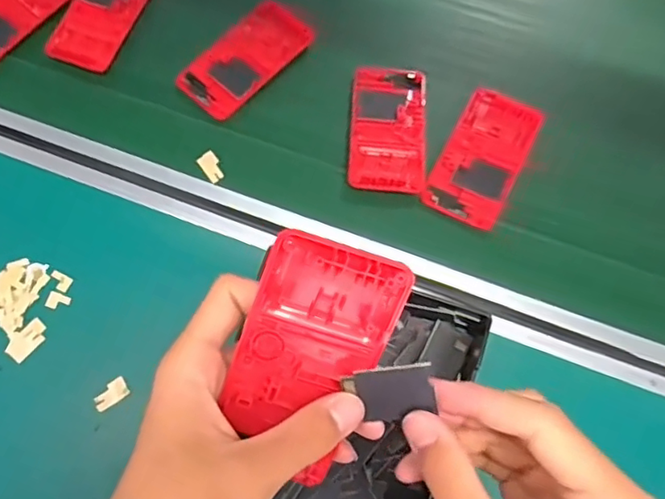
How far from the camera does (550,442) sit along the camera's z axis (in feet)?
0.781

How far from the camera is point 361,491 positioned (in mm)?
378

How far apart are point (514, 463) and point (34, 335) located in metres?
0.345

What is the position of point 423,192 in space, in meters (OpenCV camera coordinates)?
(0.071, -0.045, 0.499)

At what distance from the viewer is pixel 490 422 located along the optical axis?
24.7cm

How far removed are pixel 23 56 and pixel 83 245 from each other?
0.768 ft

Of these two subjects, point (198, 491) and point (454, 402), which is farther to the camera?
point (454, 402)

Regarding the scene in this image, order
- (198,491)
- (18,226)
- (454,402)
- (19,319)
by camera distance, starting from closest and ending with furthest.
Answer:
(198,491) < (454,402) < (19,319) < (18,226)

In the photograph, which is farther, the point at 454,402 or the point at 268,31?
the point at 268,31

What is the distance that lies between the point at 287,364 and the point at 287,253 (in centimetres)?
5.1

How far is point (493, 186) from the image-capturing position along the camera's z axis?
50.7 cm

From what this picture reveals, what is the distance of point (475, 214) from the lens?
0.495 metres

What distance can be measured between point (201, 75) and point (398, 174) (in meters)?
0.195

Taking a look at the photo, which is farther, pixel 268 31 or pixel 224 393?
pixel 268 31

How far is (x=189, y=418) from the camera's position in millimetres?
238

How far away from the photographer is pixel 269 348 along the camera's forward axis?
0.824ft

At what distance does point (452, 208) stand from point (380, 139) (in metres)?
0.084

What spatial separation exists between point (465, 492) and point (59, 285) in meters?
0.340

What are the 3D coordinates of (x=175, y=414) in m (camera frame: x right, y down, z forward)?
(-0.069, 0.073, 0.239)

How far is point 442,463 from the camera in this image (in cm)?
24.6

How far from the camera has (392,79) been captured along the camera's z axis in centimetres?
53.9

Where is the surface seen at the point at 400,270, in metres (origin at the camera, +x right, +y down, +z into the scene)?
(0.027, 0.010, 0.248)

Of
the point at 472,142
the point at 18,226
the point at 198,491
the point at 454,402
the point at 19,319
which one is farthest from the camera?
the point at 18,226
